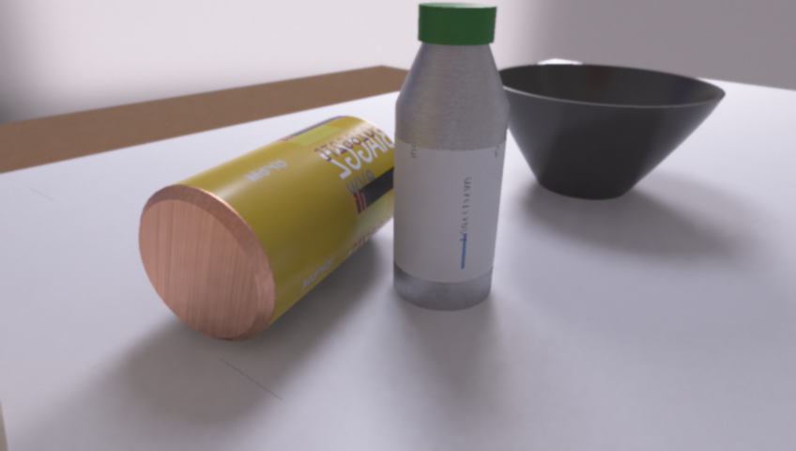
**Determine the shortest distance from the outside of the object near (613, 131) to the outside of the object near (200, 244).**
approx. 87 mm

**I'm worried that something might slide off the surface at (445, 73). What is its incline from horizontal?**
approx. 67 deg

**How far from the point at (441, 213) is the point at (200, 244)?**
approx. 93 mm

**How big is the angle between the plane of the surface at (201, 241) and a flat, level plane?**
approx. 90 deg

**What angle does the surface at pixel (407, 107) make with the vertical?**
approx. 22 deg

